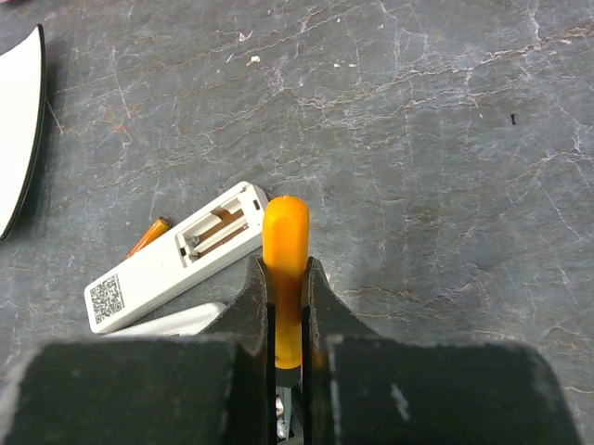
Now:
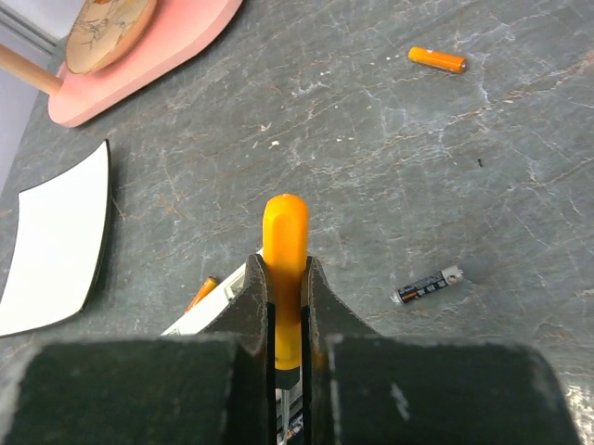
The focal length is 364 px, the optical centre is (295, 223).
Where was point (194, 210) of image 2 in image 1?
[147, 133]
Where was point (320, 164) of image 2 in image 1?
[309, 94]
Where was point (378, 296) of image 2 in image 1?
[360, 267]
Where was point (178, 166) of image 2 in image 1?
[132, 73]
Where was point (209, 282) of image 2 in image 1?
[159, 223]
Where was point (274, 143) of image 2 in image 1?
[254, 58]
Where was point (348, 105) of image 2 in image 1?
[354, 20]
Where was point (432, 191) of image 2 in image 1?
[445, 147]
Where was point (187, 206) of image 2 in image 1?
[139, 126]
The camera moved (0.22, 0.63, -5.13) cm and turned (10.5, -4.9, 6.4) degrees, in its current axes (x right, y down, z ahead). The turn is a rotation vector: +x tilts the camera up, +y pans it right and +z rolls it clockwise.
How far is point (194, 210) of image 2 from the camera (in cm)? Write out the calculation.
Match in image 1: (147, 133)
Lens distortion: small
Corrected for the turn = (147, 133) rotated by (-10.5, 4.9, -6.4) degrees = (180, 217)
Shift in x = 180 - 194 = -14 px
Pixels from centre = 180 - 295 = -115 px
Depth = (focal length * move right - pixels from centre * move ahead) / shift = (364 * 0.22 - (-115) * (-5.13)) / (-14) = (80.08 - 589.95) / (-14) = -509.87 / (-14) = 36.4 cm
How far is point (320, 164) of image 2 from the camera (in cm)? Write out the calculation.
Match in image 1: (309, 94)
Lens distortion: small
Corrected for the turn = (309, 94) rotated by (-10.5, 4.9, -6.4) degrees = (329, 162)
Shift in x = 329 - 320 = 9 px, too small to triangulate
Estimated depth: about 29.4 cm
